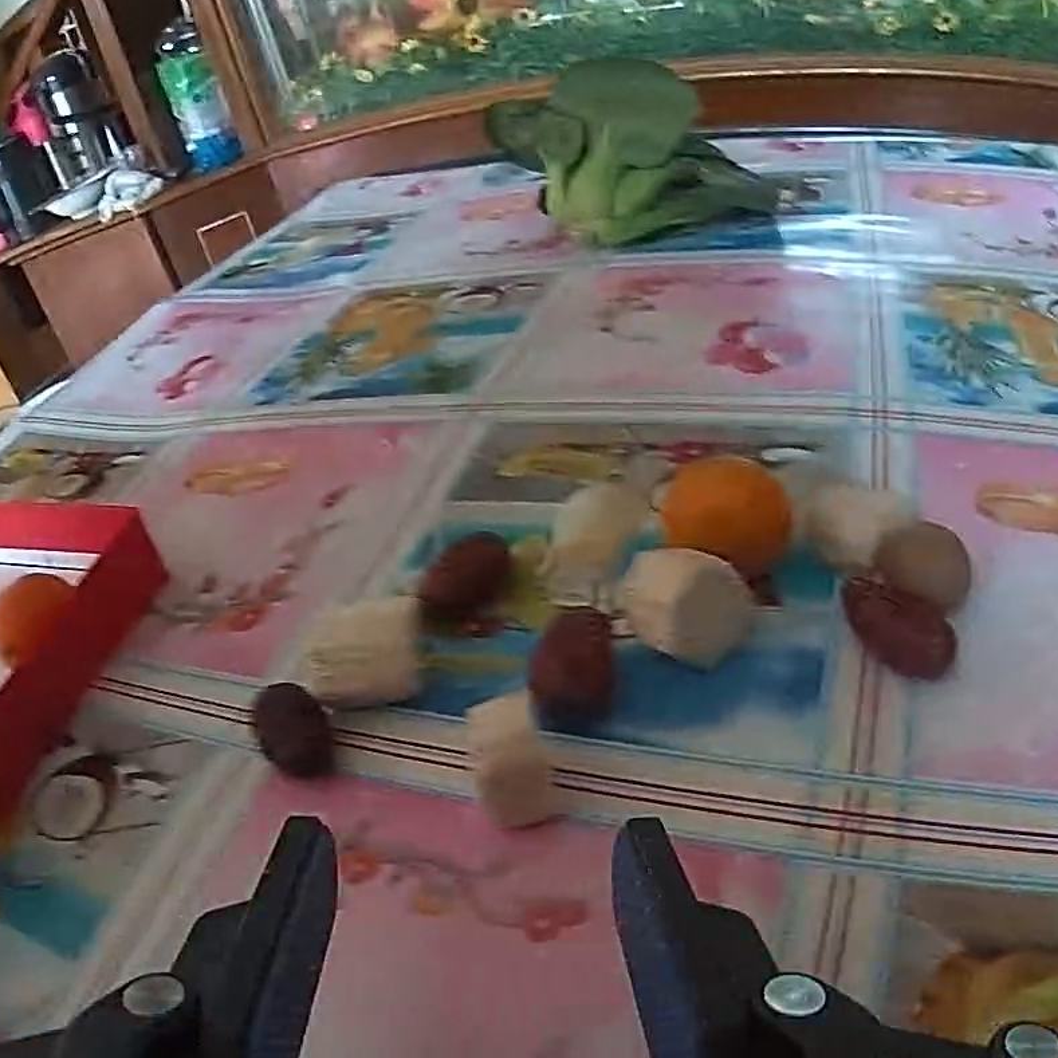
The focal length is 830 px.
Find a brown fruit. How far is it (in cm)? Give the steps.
Position in the image: (575, 657)
Edge pixels: (571, 609), (571, 724)
Apparent size = 724 - 609 = 115 px
Physical size ~ 2.7 cm
Depth = focal length * physical size / apparent size = 830 * 2.7 / 115 = 19.5 cm
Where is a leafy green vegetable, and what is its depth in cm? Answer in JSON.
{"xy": [613, 144], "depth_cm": 36.9}
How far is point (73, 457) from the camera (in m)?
0.384
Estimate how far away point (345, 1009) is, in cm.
15.0
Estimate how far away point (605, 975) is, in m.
0.143
